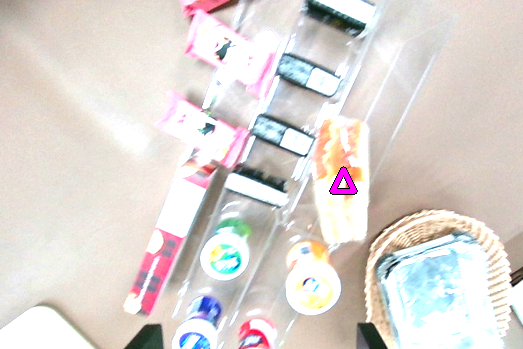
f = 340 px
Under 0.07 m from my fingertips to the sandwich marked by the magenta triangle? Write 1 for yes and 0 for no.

0

